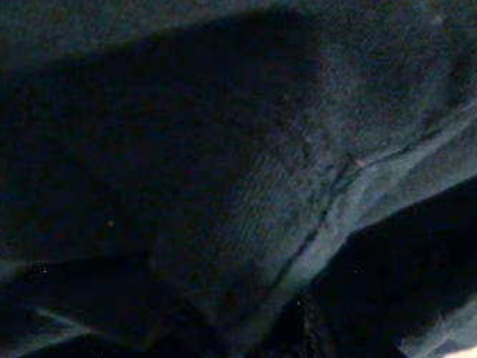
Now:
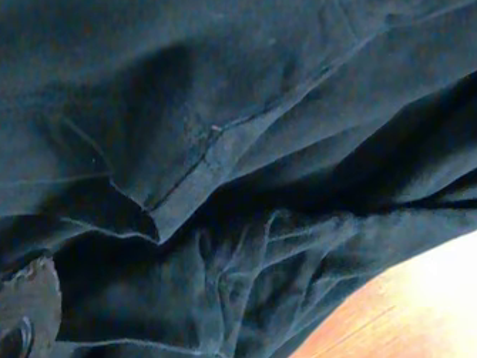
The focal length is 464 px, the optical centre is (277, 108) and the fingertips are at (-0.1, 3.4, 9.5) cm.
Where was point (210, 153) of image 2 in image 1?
[334, 209]
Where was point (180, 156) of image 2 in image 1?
[291, 213]
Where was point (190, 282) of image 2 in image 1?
out of view
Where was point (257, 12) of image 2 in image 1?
out of view
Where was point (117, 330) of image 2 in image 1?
out of view
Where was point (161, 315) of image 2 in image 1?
out of view
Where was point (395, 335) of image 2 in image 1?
out of view
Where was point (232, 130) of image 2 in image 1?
[374, 168]
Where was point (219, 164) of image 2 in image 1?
[340, 227]
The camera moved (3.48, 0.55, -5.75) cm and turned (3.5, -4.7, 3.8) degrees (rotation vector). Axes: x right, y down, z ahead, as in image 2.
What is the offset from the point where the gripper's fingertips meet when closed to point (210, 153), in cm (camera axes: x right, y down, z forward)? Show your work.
In image 1: (334, 209)
Lens distortion: small
With the camera's turn undone = (334, 209) rotated by (-3.5, 4.7, -3.8) degrees = (382, 235)
Shift in x = 382 - 210 = 172 px
Pixels from centre = 382 - 277 = 105 px
Depth = (focal length × move right - pixels from centre × move ahead) / shift = (464 × 3.48 - 105 × (-5.75)) / 172 = (1614.72 - (-603.75)) / 172 = 2218.47 / 172 = 12.9 cm
Right of the camera = (x - centre x) × depth / focal length = (210 - 277) × 12.9 / 464 = -1.9 cm
Down from the camera = (y - centre y) × depth / focal length = (153 - 108) × 12.9 / 464 = 1.3 cm
From the fingertips = (right, down, depth) - fingertips = (-1.9, 1.3, 12.9) - (-0.1, 3.4, 9.5) = (-1.8, -2.1, 3.4) cm
Between the fingers? no
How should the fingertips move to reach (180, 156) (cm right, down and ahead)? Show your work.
In image 1: (291, 213)
Lens distortion: small
With the camera's turn undone = (291, 213) rotated by (-3.5, 4.7, -3.8) degrees = (338, 242)
Shift in x = 338 - 180 = 158 px
Pixels from centre = 338 - 277 = 61 px
Depth = (focal length × move right - pixels from centre × move ahead) / shift = (464 × 3.48 - 61 × (-5.75)) / 158 = (1614.72 - (-350.75)) / 158 = 1965.47 / 158 = 12.4 cm
Right of the camera = (x - centre x) × depth / focal length = (180 - 277) × 12.4 / 464 = -2.6 cm
Down from the camera = (y - centre y) × depth / focal length = (156 - 108) × 12.4 / 464 = 1.3 cm
From the fingertips = (right, down, depth) - fingertips = (-2.6, 1.3, 12.4) - (-0.1, 3.4, 9.5) = (-2.5, -2.1, 2.9) cm
Between the fingers? no
